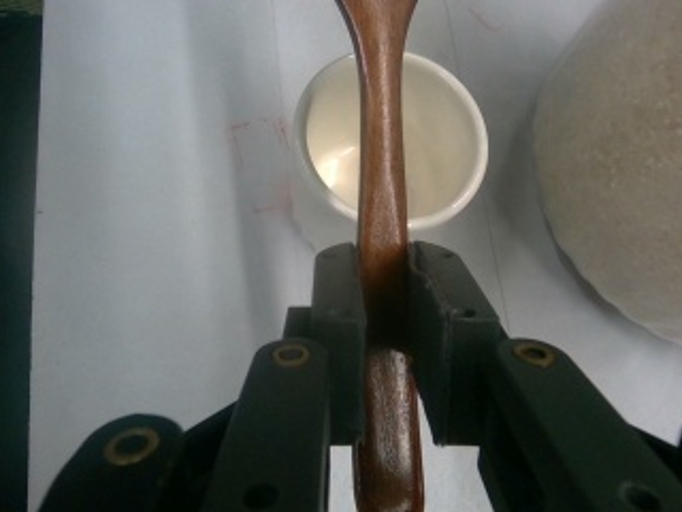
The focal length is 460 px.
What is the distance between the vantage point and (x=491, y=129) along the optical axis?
9.10 inches

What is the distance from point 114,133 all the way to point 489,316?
19.5 centimetres

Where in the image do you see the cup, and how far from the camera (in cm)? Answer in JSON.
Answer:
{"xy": [444, 141], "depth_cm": 16.2}

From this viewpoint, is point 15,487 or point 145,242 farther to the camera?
point 15,487

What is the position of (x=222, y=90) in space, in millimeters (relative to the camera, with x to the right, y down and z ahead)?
(-56, -78, 219)

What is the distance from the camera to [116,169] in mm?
205

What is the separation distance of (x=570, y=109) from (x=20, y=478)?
0.350 m

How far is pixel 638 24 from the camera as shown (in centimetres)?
14.0

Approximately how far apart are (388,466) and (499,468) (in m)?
0.029

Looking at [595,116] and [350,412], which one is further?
[595,116]

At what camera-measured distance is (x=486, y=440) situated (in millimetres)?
72

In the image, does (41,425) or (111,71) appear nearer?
(41,425)

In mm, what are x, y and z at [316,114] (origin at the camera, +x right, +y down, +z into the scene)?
(-8, -46, 150)

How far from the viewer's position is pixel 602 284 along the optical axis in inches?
7.48

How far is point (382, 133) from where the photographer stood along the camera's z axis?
9.4 centimetres

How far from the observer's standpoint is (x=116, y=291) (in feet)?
0.634

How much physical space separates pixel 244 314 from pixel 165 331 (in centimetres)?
3.3

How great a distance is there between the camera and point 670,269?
15.2 cm
